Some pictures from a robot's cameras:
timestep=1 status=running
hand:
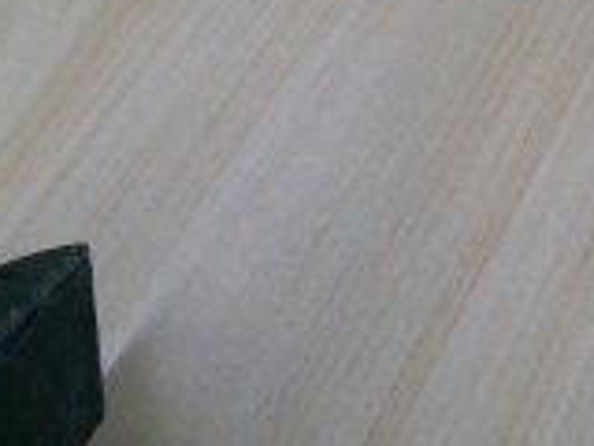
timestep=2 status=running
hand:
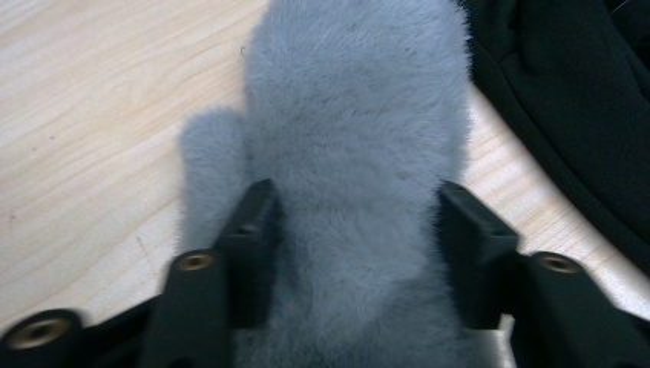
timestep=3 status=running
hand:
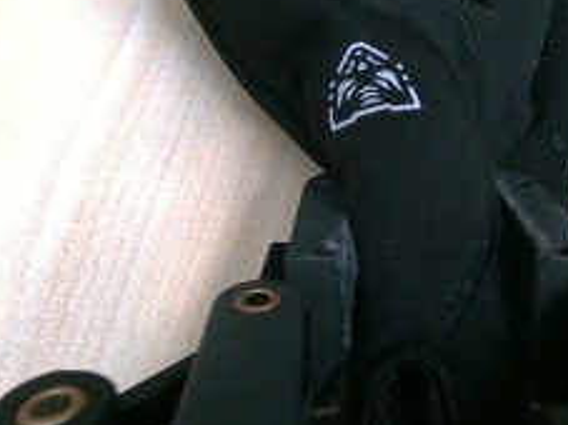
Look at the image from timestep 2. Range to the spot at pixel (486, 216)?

7.5 centimeters.

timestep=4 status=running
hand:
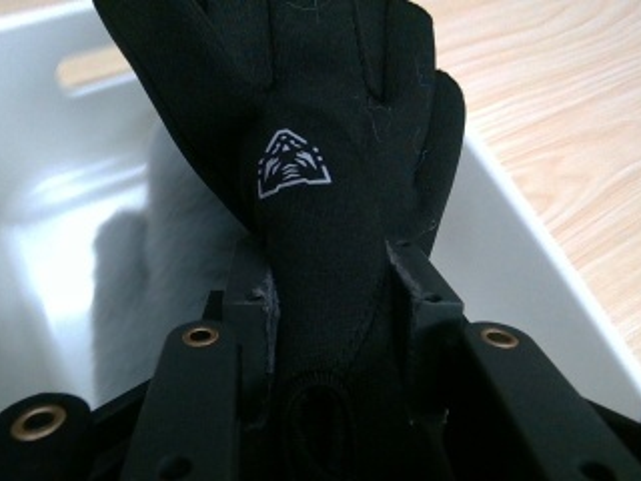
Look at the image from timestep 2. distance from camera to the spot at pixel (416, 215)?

8.9 centimeters.

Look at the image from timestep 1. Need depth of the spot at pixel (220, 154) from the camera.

12.4 centimeters.

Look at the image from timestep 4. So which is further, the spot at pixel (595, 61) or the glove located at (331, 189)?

The spot at pixel (595, 61).

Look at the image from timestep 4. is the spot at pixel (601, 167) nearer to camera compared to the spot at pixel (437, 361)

No.

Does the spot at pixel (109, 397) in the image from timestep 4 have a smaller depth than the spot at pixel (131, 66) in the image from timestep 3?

No.

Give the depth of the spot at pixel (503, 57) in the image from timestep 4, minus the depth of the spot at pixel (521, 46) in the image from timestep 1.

22.0 centimeters.

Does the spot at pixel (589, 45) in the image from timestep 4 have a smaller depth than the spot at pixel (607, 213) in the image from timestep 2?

No.

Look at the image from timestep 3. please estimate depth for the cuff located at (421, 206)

8.2 centimeters.

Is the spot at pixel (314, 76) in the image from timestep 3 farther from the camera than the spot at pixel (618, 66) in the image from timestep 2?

No.

